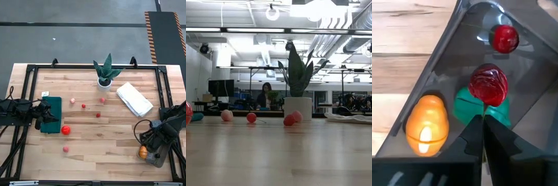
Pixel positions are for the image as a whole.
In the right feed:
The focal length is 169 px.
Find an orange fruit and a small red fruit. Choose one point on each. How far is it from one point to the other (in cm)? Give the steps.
Orange fruit: at (425, 124), depth ~ 16.2 cm
Small red fruit: at (505, 38), depth ~ 14.5 cm
Difference in the image plane ~ 10.7 cm
Depth difference = 16.2 - 14.5 = 1.7 cm
Total distance = sqrt(difference in the image plane**2 + depth difference**2) = sqrt(10.7**2 + 1.7**2) = 10.8 cm
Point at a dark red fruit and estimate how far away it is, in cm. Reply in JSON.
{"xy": [487, 85], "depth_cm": 10.9}
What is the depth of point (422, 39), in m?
0.161
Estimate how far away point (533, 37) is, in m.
0.167
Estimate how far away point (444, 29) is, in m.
0.159
